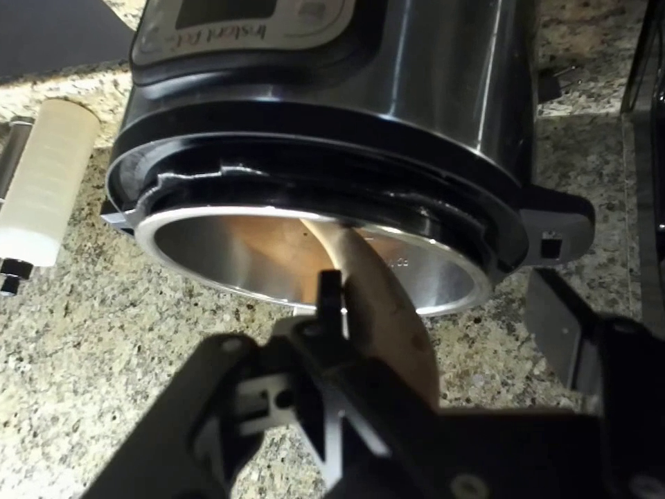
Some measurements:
**Question:** If I drew a straight line from the spot at (21, 412) to the spot at (12, 174), how long would it be, in inches?
**Answer:** about 10.4 inches

**Question:** Give me the depth of the spot at (138, 366). I need it in inches.
**Answer:** about 20.7 inches

**Question:** Straight-line distance, the spot at (368, 24) to the spot at (660, 20), in inches?
**Answer:** about 9.0 inches

**Question:** Say whether the spot at (21, 412) sits closer to the lens than the spot at (368, 24) does.
**Answer:** no

